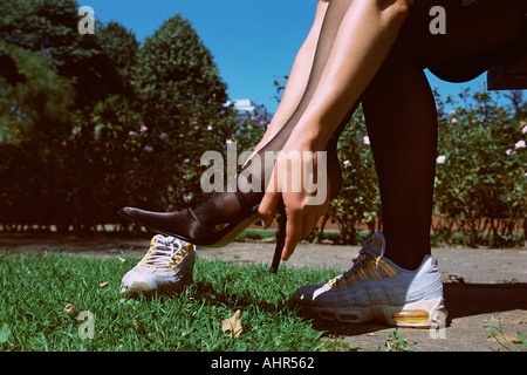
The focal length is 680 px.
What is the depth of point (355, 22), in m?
1.094
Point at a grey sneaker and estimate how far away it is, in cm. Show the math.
Pixel: (380, 292)
Edges: (295, 292), (442, 292)
Apparent size = 442 - 295 = 147 px
Actual size ~ 27.0 cm
Depth = focal length * actual size / apparent size = 680 * 27.0 / 147 = 124.9 cm
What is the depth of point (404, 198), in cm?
128.2
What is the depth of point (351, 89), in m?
1.104
